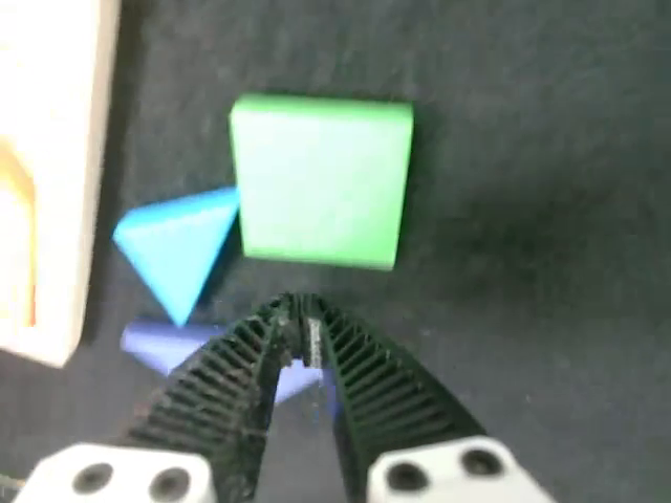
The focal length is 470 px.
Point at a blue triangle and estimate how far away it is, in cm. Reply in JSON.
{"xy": [180, 248], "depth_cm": 12.1}
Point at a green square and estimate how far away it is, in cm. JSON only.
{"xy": [320, 178], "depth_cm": 10.0}
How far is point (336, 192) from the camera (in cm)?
10.1
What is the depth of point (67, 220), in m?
0.121
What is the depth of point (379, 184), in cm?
9.9
